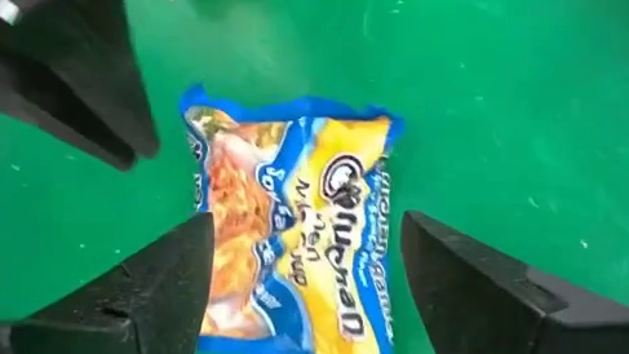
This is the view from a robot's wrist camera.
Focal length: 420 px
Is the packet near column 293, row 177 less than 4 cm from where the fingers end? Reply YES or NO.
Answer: NO.
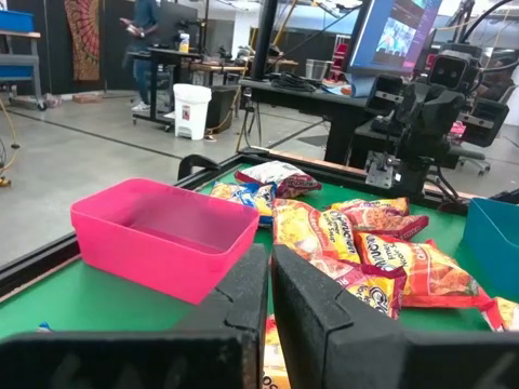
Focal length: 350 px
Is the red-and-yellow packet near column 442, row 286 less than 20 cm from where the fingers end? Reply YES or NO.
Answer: NO.
